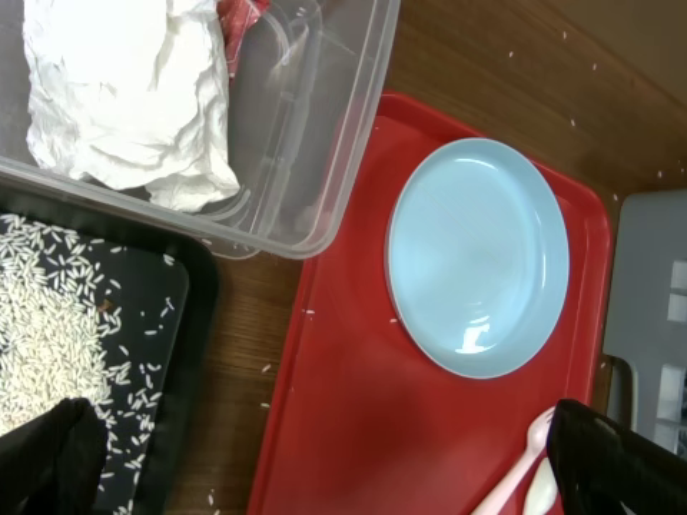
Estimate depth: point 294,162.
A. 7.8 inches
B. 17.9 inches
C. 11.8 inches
C. 11.8 inches
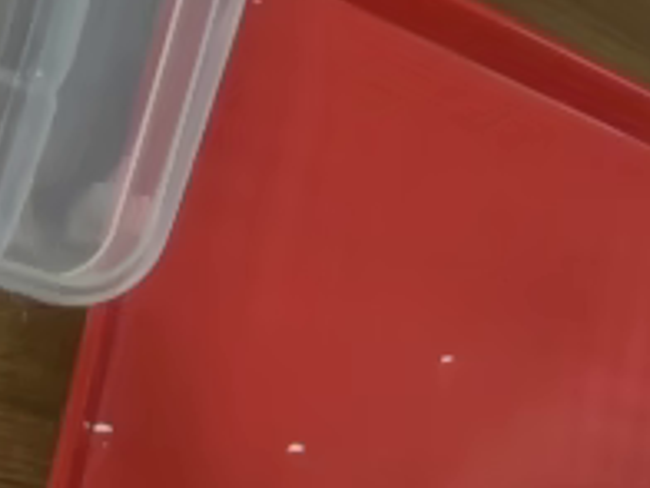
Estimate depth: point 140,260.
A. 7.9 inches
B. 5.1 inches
A. 7.9 inches
